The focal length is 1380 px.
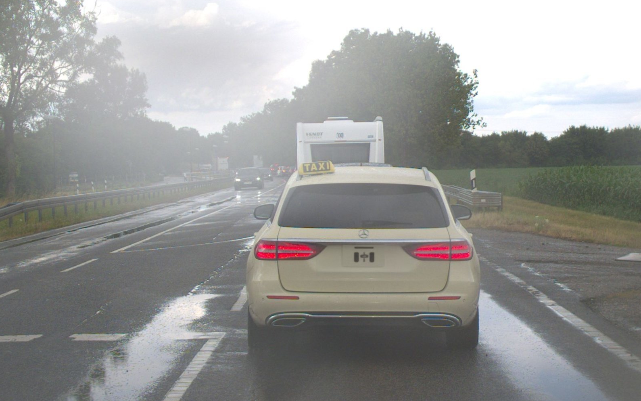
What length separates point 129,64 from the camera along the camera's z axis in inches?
2437

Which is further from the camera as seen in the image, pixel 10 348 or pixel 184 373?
pixel 10 348

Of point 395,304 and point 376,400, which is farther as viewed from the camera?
point 395,304

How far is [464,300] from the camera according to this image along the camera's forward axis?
10032 mm

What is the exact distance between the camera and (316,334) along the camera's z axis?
10009mm

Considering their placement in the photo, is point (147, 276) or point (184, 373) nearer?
point (184, 373)

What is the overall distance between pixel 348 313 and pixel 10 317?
570 cm

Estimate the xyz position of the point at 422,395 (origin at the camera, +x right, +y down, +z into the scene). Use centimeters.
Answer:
(71, 134, 961)

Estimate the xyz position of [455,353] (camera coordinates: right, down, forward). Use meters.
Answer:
(1.02, 1.14, 10.41)

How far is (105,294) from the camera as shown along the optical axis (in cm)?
1639

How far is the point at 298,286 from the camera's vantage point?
1007cm

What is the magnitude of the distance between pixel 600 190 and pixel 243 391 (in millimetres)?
48793

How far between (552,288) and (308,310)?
7086 millimetres

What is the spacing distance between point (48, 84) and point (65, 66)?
1.69 metres

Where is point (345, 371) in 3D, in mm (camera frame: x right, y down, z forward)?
(180, 1240, 10127)

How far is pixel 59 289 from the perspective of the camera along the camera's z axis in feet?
57.5

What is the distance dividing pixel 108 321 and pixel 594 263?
9.86 metres

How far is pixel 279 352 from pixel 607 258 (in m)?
13.5

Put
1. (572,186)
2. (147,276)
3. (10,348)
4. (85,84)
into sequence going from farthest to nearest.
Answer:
(572,186) → (85,84) → (147,276) → (10,348)

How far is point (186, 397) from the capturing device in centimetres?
924

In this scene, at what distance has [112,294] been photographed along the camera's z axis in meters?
16.5

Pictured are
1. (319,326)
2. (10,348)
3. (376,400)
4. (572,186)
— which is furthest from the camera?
(572,186)

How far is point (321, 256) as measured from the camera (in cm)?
1011
